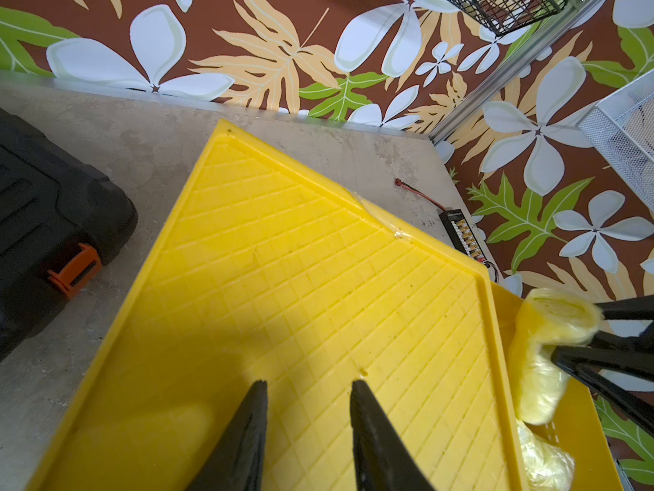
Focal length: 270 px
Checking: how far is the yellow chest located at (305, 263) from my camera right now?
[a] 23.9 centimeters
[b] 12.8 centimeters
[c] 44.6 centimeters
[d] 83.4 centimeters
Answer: [b] 12.8 centimeters
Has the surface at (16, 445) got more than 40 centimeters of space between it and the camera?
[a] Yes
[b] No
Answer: [b] No
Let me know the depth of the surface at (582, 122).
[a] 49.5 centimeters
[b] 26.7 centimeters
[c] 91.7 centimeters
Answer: [a] 49.5 centimeters
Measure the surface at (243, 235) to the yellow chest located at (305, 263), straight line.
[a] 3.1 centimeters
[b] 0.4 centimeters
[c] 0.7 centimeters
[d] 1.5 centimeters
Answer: [a] 3.1 centimeters
